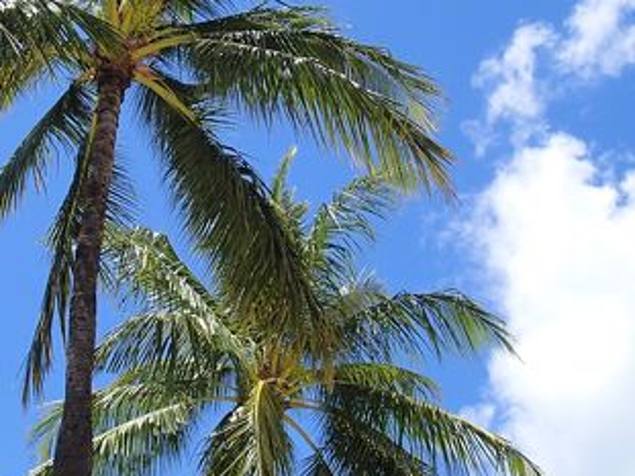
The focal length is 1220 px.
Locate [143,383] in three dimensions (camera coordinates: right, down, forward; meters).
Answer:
(-2.21, 1.84, 15.51)

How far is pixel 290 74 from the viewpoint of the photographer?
10.2 meters

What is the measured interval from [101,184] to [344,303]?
6592 mm

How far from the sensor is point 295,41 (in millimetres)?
10566

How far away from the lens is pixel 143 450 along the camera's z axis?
15.4 metres

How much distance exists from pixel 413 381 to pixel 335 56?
6.28 metres

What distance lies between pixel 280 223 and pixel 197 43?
1740 mm

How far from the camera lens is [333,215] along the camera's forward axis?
16.8 meters

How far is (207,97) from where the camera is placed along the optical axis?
10972 mm

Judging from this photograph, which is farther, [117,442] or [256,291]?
[117,442]

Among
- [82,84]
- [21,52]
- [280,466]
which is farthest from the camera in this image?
[280,466]

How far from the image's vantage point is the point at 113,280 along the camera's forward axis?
14204 mm

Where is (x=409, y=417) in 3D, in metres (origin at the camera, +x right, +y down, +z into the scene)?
(1.13, 2.22, 15.30)

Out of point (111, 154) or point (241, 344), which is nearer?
point (111, 154)

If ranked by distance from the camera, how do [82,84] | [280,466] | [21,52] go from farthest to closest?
[280,466]
[82,84]
[21,52]

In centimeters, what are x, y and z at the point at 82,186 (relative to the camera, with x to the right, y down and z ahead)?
(-215, -47, 1104)

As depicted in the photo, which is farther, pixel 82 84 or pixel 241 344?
pixel 241 344

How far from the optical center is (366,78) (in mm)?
10600

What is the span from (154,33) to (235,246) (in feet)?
6.57

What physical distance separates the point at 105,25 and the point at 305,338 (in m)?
3.21

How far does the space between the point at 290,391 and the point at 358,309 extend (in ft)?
4.75

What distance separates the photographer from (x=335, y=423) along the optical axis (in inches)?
612

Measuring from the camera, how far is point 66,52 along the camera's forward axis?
9646mm
